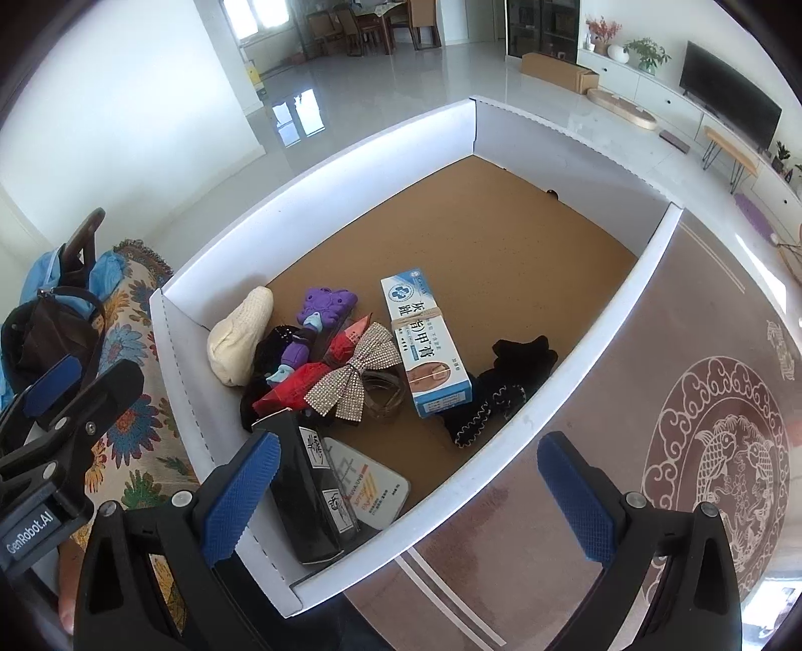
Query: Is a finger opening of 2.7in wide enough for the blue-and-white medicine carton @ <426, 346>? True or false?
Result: True
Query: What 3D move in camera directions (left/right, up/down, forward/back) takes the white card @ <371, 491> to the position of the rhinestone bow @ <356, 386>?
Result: Left 0.3in / up 3.3in / back 0.0in
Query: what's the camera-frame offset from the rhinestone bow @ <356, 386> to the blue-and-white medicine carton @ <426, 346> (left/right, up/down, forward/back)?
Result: Right 2.0in / up 1.1in / forward 0.3in
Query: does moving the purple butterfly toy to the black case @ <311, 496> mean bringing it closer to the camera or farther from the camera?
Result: Closer
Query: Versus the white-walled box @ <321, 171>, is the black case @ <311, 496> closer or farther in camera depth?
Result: Closer
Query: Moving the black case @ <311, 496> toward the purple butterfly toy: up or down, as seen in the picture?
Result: Up
